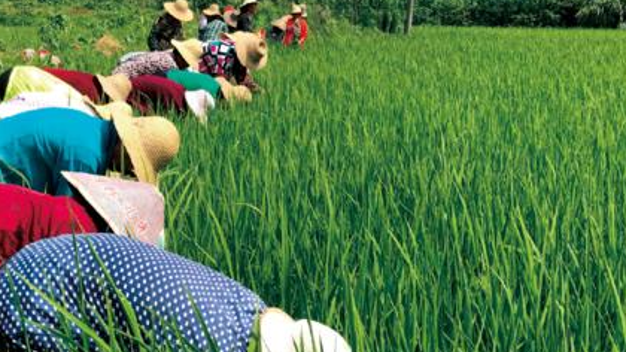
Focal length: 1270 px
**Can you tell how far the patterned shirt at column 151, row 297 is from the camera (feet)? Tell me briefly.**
Around 10.1 ft.

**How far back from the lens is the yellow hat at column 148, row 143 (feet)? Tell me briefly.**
Its depth is about 14.8 ft.

